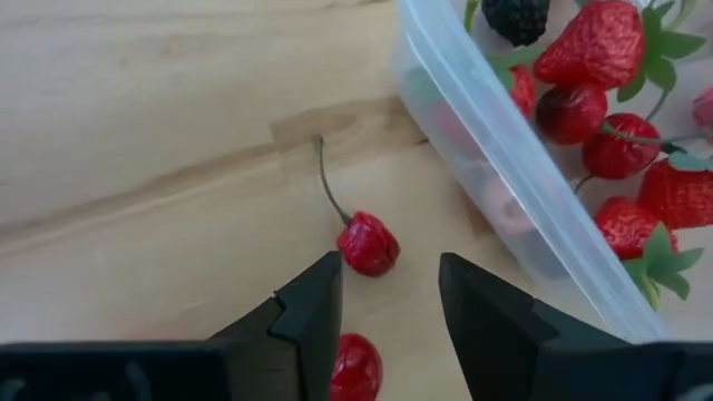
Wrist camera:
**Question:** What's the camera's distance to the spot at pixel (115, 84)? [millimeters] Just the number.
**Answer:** 119

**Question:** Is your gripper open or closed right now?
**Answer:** It is open.

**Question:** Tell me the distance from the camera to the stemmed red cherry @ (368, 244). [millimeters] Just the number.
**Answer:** 130

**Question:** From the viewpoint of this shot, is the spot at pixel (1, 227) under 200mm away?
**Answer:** yes

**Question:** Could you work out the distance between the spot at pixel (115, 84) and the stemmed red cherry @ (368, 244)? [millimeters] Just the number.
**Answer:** 101

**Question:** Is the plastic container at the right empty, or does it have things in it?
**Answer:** It has several berries and other fruit in it.

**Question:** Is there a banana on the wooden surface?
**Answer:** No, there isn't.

